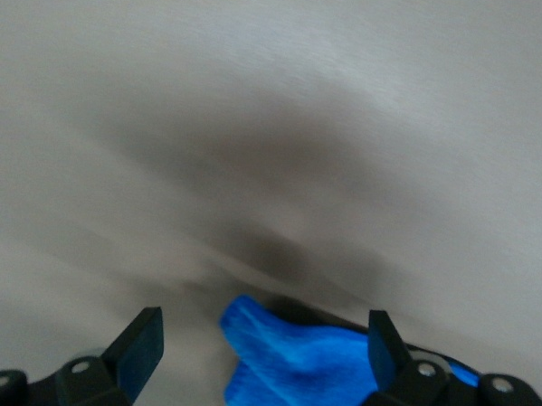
Where is the towel at (x=299, y=356) relative to my fingertips, in my own frame? Give it in metres.
Answer:
0.014 m right, 0.023 m down and 0.005 m forward in the hand's frame.
